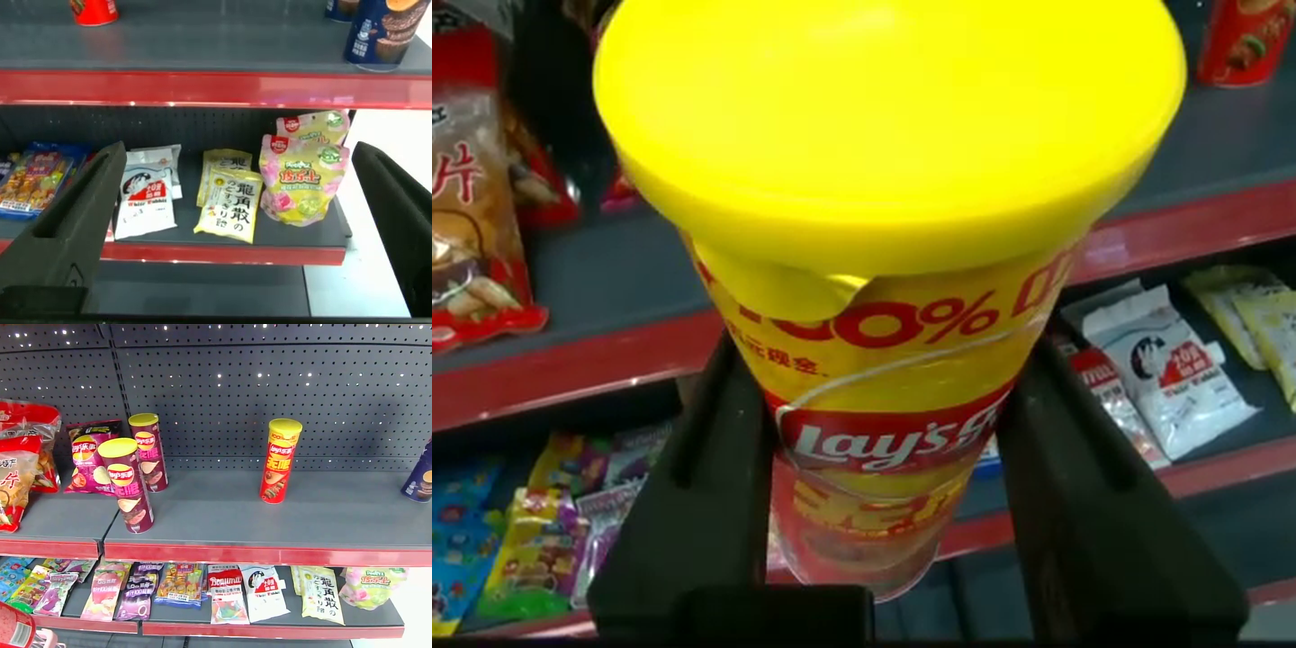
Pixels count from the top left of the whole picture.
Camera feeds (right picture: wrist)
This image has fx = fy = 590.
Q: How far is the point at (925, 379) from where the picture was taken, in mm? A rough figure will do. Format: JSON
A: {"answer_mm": 74}
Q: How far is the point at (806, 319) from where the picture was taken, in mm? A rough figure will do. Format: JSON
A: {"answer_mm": 65}
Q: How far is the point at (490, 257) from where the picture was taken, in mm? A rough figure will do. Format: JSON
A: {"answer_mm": 400}
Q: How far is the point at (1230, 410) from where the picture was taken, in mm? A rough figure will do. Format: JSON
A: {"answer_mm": 756}
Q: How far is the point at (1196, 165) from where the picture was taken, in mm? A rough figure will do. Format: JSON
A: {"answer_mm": 427}
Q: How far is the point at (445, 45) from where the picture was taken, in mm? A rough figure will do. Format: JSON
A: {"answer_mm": 455}
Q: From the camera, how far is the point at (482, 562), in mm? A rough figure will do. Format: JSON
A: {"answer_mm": 704}
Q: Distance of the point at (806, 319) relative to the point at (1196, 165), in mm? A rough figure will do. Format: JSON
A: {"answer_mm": 450}
